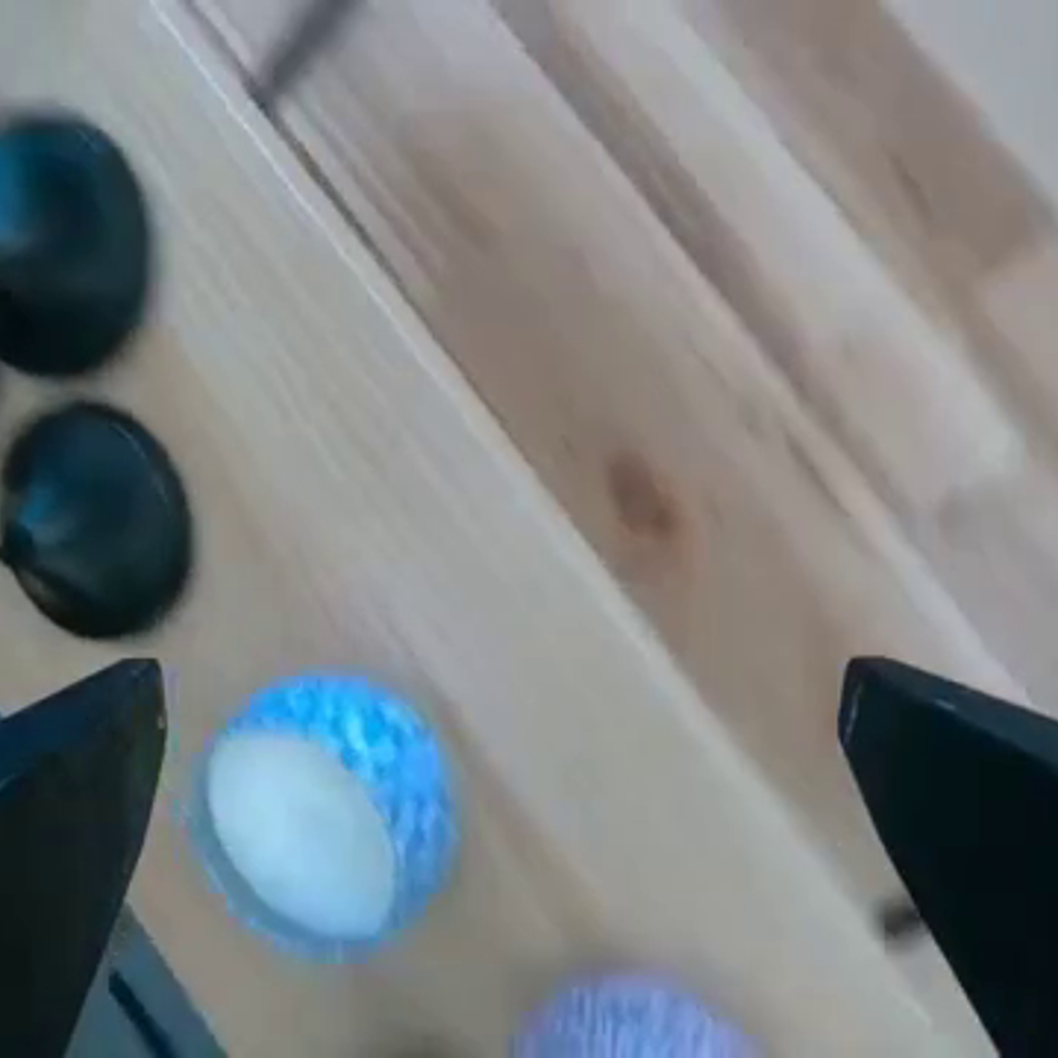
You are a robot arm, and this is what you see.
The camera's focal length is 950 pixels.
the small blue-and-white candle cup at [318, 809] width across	6 cm.
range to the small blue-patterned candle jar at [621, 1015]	20 cm.
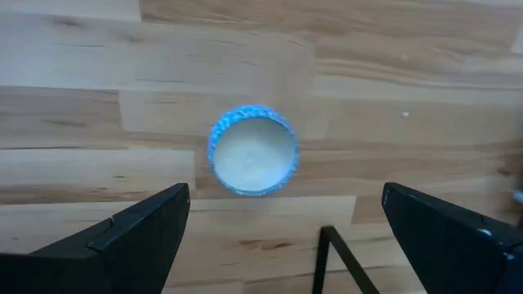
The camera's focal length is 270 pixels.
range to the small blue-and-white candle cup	19 cm.
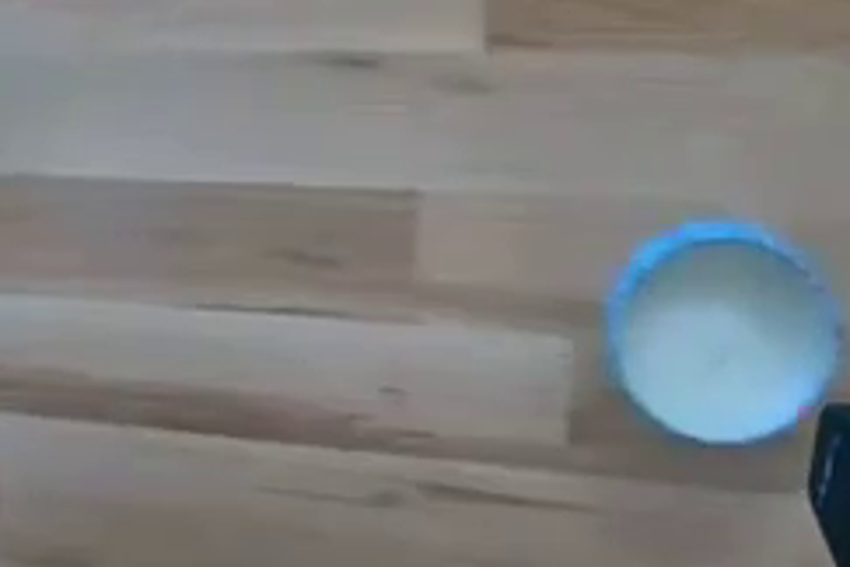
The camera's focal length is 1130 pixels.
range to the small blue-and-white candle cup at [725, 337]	32 cm.
